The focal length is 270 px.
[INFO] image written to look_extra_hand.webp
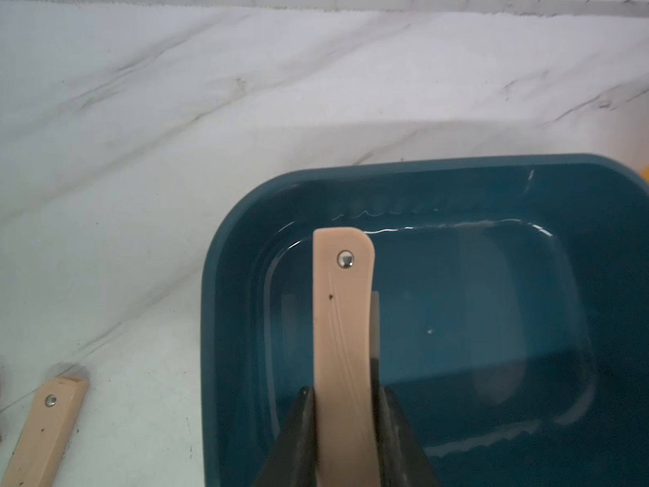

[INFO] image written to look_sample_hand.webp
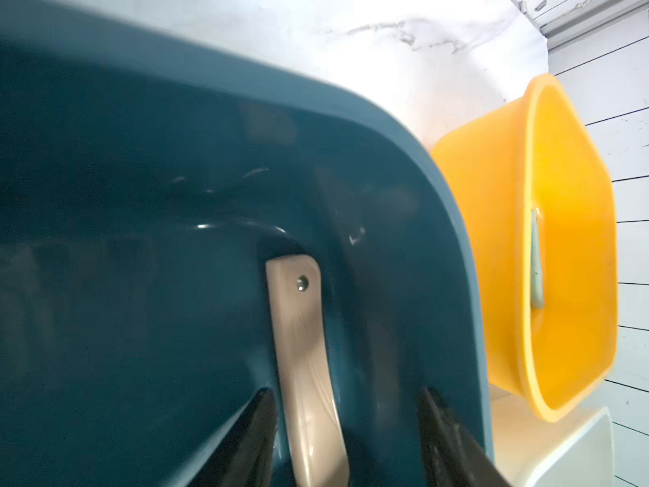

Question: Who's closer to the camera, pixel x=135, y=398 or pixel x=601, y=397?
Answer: pixel x=135, y=398

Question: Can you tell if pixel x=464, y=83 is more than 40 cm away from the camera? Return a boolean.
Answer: false

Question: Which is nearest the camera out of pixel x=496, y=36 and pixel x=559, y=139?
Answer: pixel x=559, y=139

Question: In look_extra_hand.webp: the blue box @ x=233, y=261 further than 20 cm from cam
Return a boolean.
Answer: false

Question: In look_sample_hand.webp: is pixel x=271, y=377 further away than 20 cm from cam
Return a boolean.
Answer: false

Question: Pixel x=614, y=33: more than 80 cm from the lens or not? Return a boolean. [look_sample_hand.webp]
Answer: false

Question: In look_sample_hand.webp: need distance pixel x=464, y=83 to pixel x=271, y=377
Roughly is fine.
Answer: 23 cm

